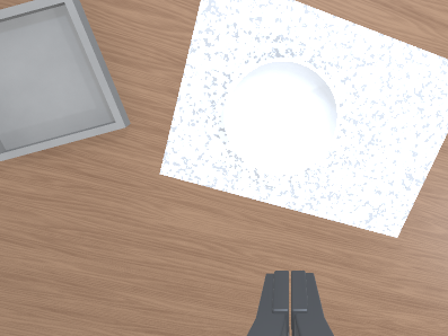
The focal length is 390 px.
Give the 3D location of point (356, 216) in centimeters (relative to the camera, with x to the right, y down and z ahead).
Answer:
(16.0, 5.9, 45.0)

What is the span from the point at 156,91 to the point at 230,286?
0.814 feet

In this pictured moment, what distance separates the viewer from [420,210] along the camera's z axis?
0.442 meters

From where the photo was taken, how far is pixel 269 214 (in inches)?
17.95

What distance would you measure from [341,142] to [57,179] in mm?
309

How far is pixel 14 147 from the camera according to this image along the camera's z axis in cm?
44.5

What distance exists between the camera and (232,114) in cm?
39.9

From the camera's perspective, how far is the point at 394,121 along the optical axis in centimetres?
41.1

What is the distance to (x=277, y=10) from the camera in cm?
38.6

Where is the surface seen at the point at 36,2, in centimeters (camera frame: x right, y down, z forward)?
(-15.9, -14.4, 38.5)

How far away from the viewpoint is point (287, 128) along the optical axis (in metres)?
0.417

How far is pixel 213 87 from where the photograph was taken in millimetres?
414

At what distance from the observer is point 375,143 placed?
42.0 cm

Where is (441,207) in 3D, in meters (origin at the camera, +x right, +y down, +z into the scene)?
(0.264, 0.048, 0.440)
